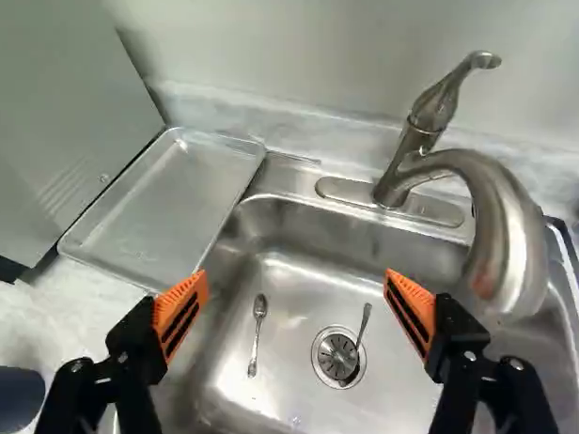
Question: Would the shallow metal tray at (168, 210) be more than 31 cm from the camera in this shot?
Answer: Yes.

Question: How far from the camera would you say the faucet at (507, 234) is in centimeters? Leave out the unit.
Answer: 14.5

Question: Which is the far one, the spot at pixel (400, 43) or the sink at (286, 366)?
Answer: sink at (286, 366)

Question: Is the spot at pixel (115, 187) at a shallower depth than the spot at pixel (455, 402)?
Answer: No.

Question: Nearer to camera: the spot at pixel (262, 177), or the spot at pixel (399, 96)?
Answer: spot at pixel (399, 96)

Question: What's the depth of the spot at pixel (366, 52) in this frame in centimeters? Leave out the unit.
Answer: 32.6

